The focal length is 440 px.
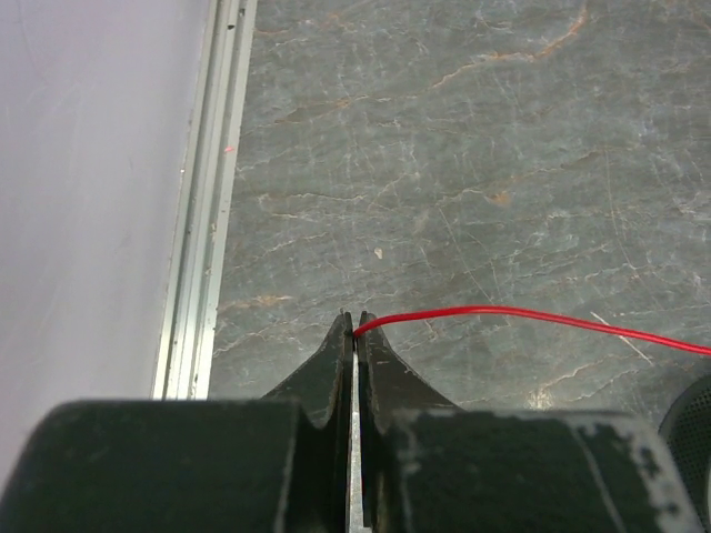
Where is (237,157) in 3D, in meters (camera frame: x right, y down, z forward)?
(-0.126, -0.111, 0.436)

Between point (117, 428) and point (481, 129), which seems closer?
point (117, 428)

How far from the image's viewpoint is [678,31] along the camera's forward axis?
0.43m

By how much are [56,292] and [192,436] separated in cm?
34.9

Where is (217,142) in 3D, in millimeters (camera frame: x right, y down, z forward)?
(-151, -130, 451)

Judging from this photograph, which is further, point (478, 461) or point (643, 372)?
point (643, 372)

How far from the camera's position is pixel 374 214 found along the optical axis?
41.9cm

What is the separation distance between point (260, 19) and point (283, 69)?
0.07m

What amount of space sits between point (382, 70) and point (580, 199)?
23.3 cm

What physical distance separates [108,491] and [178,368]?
439 millimetres

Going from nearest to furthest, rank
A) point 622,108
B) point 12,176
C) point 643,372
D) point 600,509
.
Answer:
1. point 600,509
2. point 12,176
3. point 643,372
4. point 622,108

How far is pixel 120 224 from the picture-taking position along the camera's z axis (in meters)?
0.38

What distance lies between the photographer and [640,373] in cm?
38.3

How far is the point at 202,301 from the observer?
0.42 meters

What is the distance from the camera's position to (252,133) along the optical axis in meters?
0.44

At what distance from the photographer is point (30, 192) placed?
0.929 feet

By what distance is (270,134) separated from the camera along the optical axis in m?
0.44

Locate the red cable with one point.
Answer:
(533, 313)
